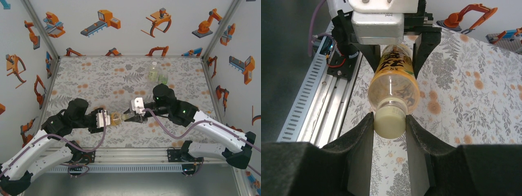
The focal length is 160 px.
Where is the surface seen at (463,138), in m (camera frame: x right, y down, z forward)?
(0.221, 0.127, 0.492)

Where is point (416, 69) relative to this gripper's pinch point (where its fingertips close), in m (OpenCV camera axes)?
(0.039, -0.062, 0.096)

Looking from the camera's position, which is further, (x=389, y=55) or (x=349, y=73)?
(x=349, y=73)

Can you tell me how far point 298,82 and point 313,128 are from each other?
0.135 meters

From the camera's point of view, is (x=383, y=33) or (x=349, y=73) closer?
(x=383, y=33)

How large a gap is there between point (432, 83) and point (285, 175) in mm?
536

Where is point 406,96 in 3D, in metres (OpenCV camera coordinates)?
(0.016, -0.001, 0.177)

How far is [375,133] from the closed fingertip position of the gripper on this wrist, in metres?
0.296

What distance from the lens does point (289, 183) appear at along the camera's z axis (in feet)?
0.105

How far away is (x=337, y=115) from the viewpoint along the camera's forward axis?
1.396ft

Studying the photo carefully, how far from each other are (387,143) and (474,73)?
0.430 metres

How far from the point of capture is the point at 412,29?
0.180 metres

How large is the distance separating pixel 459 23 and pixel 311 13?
0.600 metres

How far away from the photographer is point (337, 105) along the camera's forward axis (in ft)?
1.428

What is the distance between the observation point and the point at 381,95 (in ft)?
0.573

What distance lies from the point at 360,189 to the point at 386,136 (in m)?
0.063

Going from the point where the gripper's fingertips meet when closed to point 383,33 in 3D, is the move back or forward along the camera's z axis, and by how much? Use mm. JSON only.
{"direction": "back", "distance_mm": 18}

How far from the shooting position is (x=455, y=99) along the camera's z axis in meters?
0.540

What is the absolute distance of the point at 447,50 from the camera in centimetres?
61.8

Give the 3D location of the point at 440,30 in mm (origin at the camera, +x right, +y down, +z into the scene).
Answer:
(53, -74, 175)

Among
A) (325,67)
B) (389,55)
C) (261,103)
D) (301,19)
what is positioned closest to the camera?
(389,55)

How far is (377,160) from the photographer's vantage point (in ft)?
1.335

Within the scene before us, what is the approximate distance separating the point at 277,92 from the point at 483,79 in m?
0.677

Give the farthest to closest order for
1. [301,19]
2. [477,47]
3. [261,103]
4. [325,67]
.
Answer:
[477,47]
[301,19]
[325,67]
[261,103]

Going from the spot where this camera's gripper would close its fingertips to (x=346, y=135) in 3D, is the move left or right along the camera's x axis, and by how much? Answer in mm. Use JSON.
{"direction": "left", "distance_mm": 25}

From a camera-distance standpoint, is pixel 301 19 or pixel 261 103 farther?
pixel 301 19

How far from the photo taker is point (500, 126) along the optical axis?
0.543m
